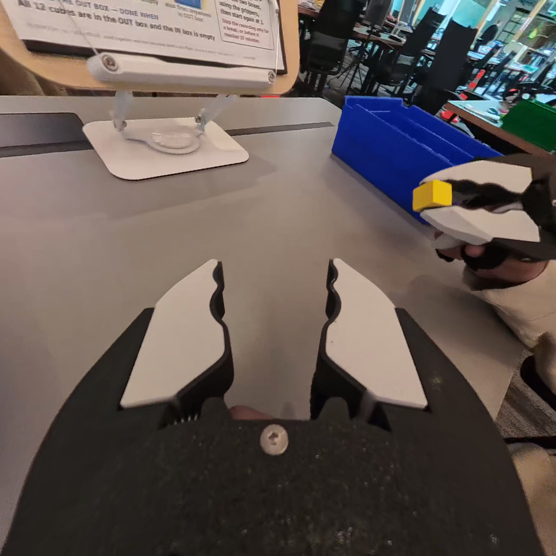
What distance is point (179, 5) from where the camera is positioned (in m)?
0.239

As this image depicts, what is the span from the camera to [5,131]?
0.324m

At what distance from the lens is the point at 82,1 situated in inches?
7.85

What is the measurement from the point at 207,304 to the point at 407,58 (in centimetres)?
413.7

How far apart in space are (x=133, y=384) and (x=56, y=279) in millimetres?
232

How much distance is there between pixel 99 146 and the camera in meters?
0.345

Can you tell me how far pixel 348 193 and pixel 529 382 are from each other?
40.2 cm

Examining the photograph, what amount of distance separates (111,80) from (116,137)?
17.7cm

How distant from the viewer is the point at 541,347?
0.288m

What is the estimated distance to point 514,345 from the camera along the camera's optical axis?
0.990ft

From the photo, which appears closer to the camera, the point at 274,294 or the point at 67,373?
the point at 67,373

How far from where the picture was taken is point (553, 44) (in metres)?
4.204

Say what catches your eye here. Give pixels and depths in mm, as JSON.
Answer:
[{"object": "white stand", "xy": [165, 144], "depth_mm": 374}, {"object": "blue box", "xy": [391, 150], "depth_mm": 419}]

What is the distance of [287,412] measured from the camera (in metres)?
0.197

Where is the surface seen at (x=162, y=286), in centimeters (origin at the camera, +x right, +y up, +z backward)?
(-11.9, -0.8, -24.0)

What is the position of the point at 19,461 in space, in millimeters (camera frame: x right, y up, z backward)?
(-163, -115, -147)

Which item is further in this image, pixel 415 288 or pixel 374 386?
pixel 415 288

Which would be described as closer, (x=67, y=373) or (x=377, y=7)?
(x=67, y=373)
